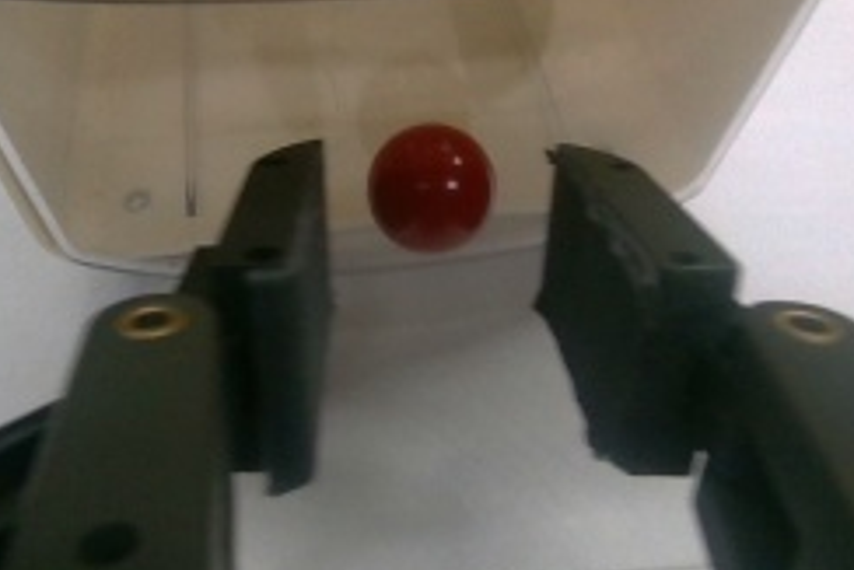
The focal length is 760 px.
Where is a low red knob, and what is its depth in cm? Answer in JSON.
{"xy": [432, 187], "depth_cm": 9.4}
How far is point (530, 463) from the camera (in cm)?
13.9
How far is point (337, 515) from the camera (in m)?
0.133
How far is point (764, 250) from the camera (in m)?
0.165
